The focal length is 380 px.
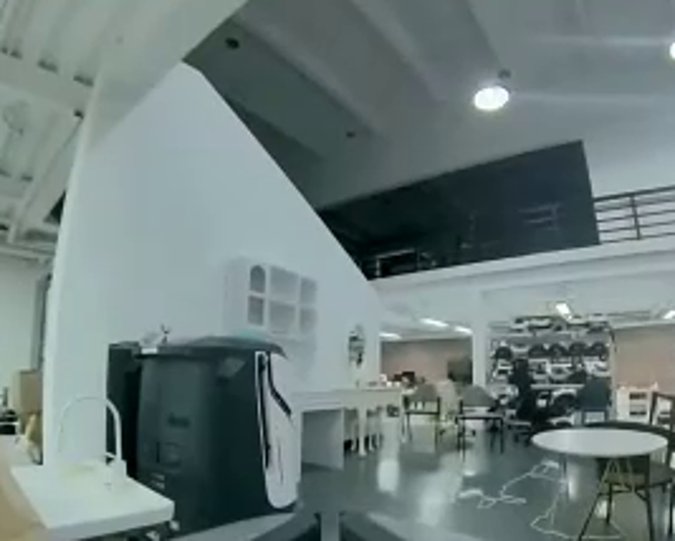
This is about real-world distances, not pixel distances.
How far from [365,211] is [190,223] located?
5.97 m

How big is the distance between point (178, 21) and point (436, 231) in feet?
23.36

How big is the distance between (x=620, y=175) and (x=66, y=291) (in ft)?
24.02

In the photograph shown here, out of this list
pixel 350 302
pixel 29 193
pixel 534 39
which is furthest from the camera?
pixel 534 39

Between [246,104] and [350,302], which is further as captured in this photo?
[246,104]

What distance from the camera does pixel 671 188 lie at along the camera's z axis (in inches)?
191.82

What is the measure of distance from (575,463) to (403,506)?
83.05 inches

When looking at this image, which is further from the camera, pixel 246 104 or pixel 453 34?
pixel 246 104

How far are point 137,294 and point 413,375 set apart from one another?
6866mm

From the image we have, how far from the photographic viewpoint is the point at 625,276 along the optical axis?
5160mm

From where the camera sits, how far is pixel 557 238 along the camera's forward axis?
620.7 cm

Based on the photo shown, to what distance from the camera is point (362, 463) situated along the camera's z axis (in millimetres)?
3531

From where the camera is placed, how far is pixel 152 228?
2.75 meters

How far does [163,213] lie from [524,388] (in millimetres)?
5073

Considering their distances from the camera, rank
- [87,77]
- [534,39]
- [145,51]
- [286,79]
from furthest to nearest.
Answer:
[286,79], [534,39], [87,77], [145,51]

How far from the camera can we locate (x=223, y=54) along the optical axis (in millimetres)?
6046

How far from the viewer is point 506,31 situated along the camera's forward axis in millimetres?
5478

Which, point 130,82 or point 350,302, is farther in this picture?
point 350,302

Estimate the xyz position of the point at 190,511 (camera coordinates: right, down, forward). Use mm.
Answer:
(-614, 985, 1315)

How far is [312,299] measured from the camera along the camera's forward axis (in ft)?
12.84

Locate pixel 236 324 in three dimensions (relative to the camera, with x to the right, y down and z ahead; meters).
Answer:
(-0.865, 0.453, 3.149)

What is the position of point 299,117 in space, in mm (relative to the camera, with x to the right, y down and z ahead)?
(-778, -3207, 7778)

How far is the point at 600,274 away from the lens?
522.5 centimetres
